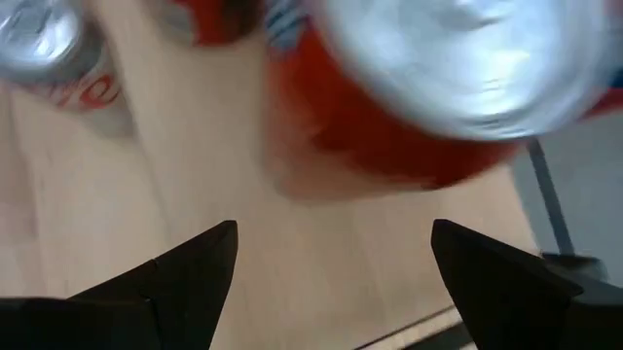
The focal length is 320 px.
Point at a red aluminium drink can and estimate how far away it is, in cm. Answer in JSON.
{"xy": [208, 22], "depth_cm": 13.7}
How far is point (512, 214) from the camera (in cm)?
19.1
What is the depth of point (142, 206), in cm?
28.5
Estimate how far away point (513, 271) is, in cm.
7.0
